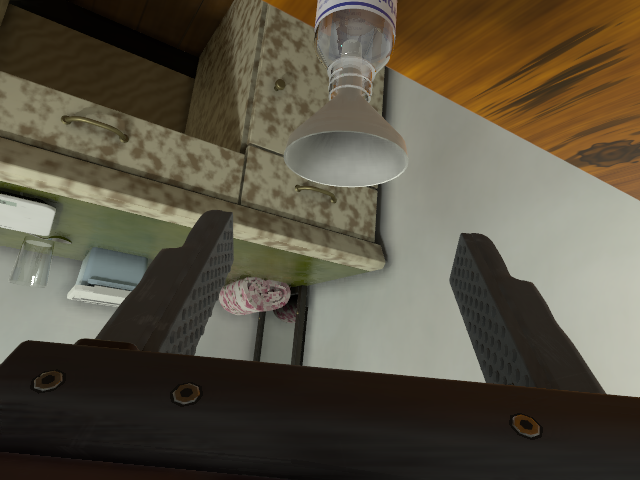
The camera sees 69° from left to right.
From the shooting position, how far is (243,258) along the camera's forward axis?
1.032m

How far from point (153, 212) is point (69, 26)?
886 millimetres

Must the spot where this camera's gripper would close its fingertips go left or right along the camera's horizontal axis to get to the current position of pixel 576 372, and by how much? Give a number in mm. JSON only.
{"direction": "right", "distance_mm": 46}

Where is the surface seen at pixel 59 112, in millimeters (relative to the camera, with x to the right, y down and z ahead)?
(-413, -202, 740)

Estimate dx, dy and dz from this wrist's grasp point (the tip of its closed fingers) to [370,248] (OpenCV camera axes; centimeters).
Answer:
(10.0, 1.6, 84.1)

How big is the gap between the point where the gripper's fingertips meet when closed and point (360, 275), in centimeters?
93.8

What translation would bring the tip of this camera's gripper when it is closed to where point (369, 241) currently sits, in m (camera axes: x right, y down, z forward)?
(0.101, 0.001, 0.868)

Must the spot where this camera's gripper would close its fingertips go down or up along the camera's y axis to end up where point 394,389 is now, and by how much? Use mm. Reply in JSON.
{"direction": "down", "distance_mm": 21}

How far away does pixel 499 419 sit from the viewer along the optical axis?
0.070 m

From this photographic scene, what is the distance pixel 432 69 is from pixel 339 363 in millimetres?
861

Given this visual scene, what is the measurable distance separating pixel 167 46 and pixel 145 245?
2.567 feet

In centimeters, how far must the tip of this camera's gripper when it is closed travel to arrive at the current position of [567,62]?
24.3

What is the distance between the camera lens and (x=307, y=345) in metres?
1.223

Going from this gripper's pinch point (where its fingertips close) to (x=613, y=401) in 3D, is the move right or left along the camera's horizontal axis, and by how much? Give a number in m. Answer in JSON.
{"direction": "right", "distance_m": 0.039}

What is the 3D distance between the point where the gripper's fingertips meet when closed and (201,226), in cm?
4.9

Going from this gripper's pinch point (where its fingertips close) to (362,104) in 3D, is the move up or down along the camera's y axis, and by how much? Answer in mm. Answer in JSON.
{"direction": "up", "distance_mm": 55}

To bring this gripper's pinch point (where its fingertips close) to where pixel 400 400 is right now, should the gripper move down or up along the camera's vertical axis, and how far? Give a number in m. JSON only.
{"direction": "down", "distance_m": 0.022}

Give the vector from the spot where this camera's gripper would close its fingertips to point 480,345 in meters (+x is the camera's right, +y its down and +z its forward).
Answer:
(0.036, 0.026, -0.036)

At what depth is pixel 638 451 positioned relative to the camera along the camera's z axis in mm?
66

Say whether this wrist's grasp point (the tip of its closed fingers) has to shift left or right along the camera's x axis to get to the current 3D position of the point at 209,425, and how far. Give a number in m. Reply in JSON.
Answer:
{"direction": "left", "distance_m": 0.024}
